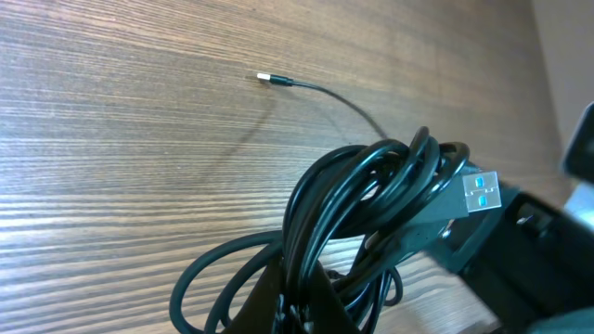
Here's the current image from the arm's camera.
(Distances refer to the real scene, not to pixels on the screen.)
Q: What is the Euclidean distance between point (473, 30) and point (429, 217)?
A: Estimated: 610 millimeters.
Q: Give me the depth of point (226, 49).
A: 285 millimeters, roughly.
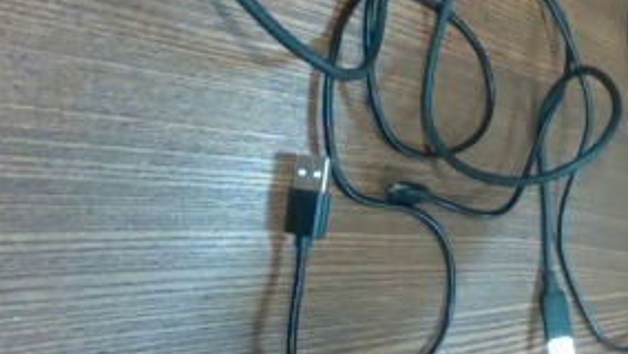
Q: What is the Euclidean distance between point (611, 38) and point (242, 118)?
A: Estimated: 272 millimeters.
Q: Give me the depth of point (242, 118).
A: 245 millimeters, roughly.
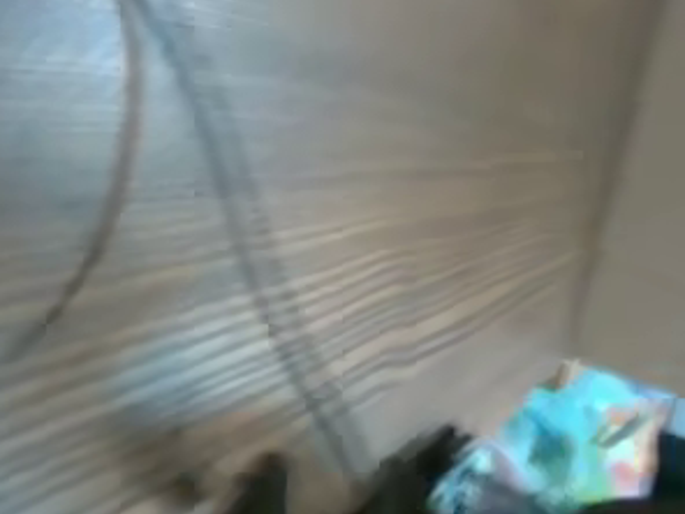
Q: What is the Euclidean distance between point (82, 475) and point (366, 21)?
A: Estimated: 209 millimeters.
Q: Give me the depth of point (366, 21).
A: 317 millimeters, roughly.
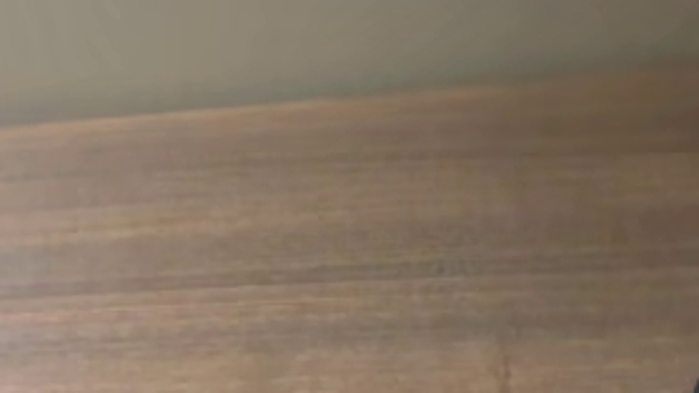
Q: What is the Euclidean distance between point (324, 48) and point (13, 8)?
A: Estimated: 240 millimeters.
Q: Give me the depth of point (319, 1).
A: 603 millimeters, roughly.
